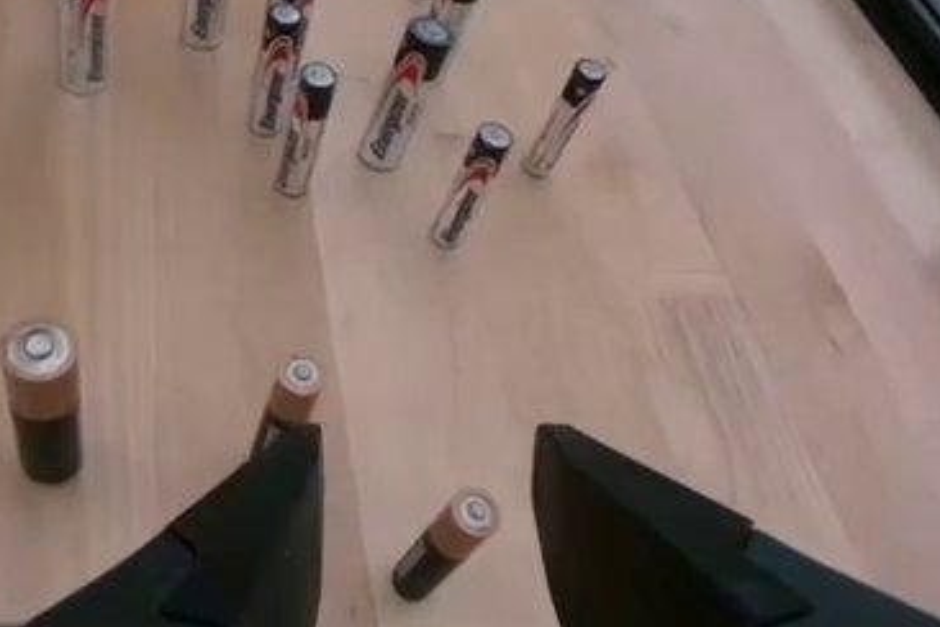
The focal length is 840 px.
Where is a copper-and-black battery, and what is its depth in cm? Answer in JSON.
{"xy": [34, 345], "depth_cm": 15.1}
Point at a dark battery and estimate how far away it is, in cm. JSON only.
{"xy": [425, 50], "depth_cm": 23.2}
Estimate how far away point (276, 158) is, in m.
0.259
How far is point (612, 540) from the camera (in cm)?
8.0
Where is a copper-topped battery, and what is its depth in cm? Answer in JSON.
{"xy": [299, 386], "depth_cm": 16.7}
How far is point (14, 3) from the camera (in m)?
0.270
